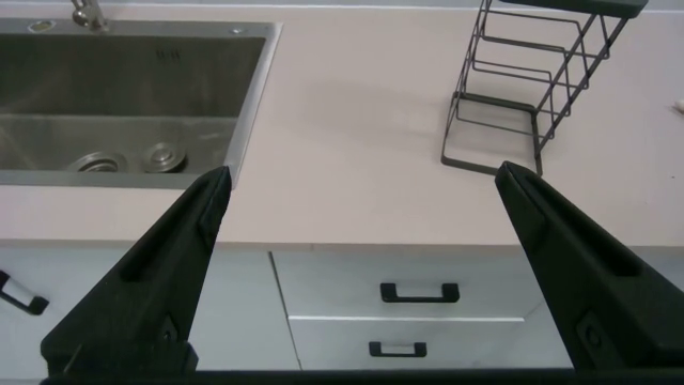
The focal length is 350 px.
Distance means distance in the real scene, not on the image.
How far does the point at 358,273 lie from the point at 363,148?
149 mm

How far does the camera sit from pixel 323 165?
40.5 cm

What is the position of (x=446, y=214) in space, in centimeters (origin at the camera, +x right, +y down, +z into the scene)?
(10.9, 1.8, 36.0)

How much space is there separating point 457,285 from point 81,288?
18.26 inches

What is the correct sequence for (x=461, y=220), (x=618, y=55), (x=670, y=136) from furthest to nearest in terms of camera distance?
(x=618, y=55) > (x=670, y=136) > (x=461, y=220)

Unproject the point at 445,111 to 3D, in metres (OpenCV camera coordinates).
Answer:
(0.144, -0.117, 0.480)

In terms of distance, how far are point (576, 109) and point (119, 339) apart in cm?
59.3

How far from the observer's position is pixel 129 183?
0.379 m

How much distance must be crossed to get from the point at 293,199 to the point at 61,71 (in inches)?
23.49

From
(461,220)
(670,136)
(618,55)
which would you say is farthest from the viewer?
(618,55)

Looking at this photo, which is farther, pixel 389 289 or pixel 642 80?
pixel 642 80

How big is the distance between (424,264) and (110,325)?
1.160 ft

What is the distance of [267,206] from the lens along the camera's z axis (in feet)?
1.188

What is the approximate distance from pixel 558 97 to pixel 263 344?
611mm

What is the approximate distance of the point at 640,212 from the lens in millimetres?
370

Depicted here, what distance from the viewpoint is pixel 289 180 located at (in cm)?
38.8

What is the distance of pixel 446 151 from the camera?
425mm

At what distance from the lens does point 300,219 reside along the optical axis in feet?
1.155

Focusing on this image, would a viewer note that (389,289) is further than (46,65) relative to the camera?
No

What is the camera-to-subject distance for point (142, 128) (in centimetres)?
68.9

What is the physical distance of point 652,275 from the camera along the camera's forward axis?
78 mm

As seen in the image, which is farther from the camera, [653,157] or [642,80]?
[642,80]

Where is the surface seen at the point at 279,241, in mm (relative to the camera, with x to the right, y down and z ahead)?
(-59, 42, 335)
